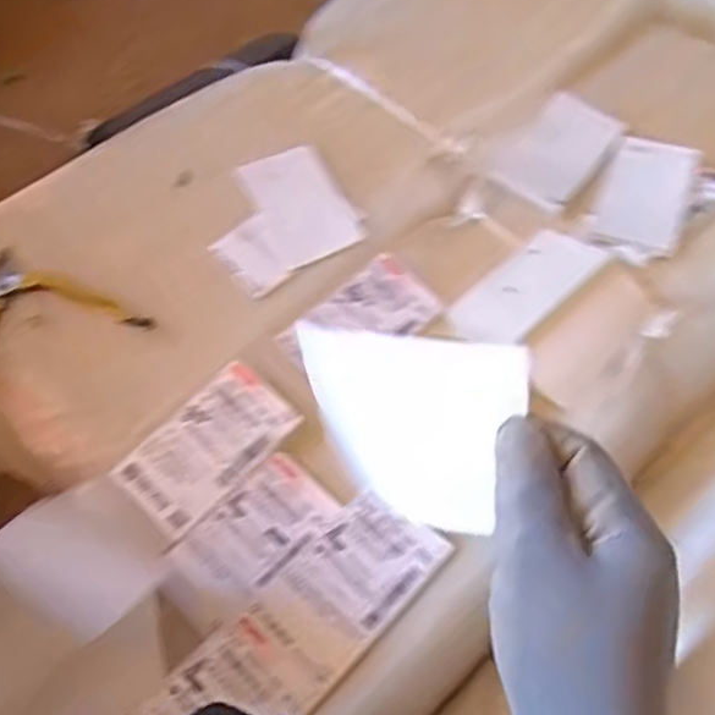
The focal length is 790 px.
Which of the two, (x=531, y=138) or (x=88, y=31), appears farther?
(x=88, y=31)

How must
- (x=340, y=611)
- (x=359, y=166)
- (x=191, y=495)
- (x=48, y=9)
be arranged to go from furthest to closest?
(x=48, y=9) > (x=359, y=166) > (x=191, y=495) > (x=340, y=611)

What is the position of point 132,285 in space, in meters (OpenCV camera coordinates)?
(-0.199, -0.064, 0.710)

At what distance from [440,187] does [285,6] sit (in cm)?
59.7

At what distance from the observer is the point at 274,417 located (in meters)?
0.62

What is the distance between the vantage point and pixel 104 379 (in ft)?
2.19

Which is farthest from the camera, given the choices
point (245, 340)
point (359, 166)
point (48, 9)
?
point (48, 9)

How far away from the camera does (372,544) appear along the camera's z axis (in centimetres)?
56.1

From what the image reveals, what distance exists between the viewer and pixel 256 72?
82.9cm

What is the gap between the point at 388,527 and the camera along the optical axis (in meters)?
0.56

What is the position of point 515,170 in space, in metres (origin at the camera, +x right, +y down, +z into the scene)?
(0.152, -0.180, 0.756)

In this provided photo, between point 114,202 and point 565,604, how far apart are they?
615 millimetres

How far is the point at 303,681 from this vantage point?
50.9 cm

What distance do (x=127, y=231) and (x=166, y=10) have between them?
618 mm

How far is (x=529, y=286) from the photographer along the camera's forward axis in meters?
0.66

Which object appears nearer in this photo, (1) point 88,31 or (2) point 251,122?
(2) point 251,122

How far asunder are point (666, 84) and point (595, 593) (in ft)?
2.25

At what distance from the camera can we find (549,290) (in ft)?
2.16

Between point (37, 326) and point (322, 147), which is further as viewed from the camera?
point (322, 147)

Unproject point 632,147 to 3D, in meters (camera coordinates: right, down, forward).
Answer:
(0.266, -0.203, 0.757)

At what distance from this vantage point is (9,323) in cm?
67.4

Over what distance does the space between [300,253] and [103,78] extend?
653 millimetres

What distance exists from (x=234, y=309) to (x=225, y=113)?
9.15 inches
